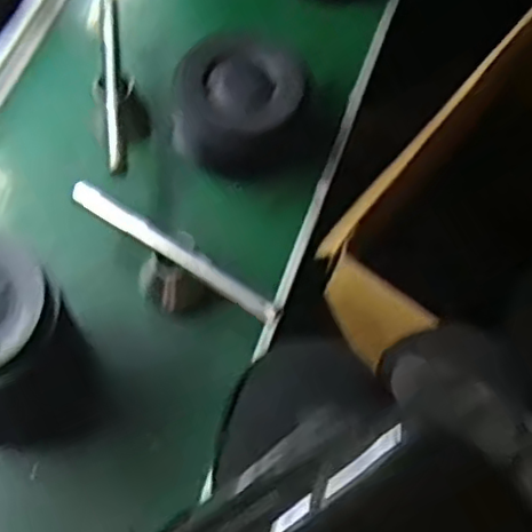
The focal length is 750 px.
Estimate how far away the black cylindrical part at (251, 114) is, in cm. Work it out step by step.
Endpoints: (243, 33), (243, 178)
Physical span ≈ 13.8 cm
Span in pixels = 178 - 33 = 145 px
Depth = focal length * physical span / span in pixels = 750 * 13.8 / 145 = 71.4 cm
